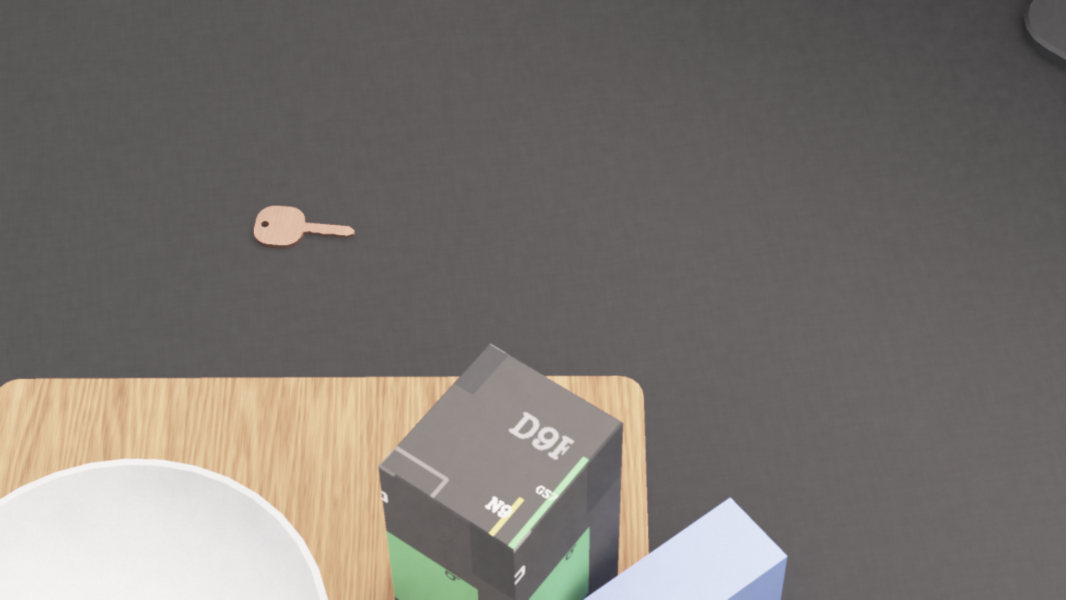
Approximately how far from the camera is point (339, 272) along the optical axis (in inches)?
42.66

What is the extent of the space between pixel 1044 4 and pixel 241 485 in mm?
498

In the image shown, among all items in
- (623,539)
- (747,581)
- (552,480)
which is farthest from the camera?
(623,539)

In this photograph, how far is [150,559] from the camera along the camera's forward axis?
979 millimetres

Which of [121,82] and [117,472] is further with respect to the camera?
[121,82]

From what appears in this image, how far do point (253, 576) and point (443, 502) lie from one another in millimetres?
148

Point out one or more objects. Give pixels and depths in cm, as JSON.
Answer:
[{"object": "key", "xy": [291, 227], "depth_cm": 109.7}]

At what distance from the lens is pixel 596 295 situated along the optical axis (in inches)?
42.27

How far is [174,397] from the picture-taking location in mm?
1041

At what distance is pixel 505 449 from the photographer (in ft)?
2.840

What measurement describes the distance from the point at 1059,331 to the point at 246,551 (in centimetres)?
39.1

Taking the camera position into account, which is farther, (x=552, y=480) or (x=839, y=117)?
(x=839, y=117)

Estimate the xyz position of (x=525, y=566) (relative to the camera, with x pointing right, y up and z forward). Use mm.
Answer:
(-3, -101, 859)

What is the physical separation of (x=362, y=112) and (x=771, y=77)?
0.210 meters

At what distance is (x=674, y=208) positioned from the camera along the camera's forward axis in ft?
3.624

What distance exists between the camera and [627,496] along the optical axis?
3.299ft

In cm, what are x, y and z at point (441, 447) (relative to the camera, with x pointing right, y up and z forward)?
(-3.5, -5.7, 86.6)

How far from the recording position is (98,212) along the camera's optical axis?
1.108 metres
